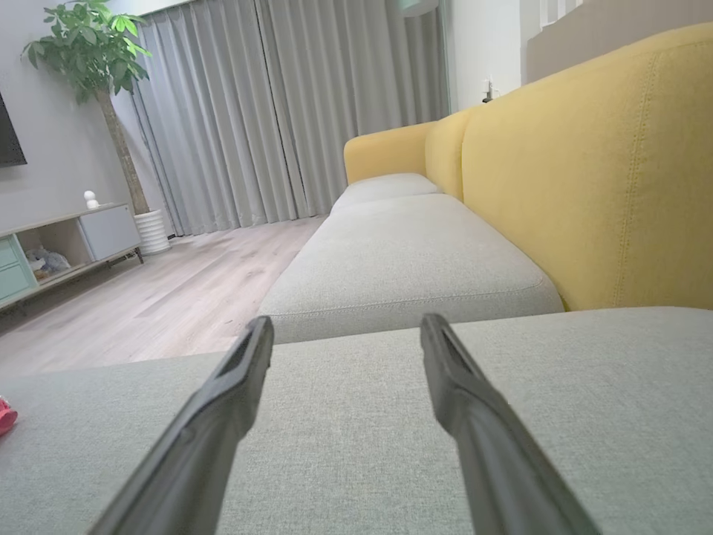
Query: Nearer to camera: the spot at pixel (363,162), or the spot at pixel (327,418)?
Result: The spot at pixel (327,418)
Query: Does this frame include the plant?
Result: Yes
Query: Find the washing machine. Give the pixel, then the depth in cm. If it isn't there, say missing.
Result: missing
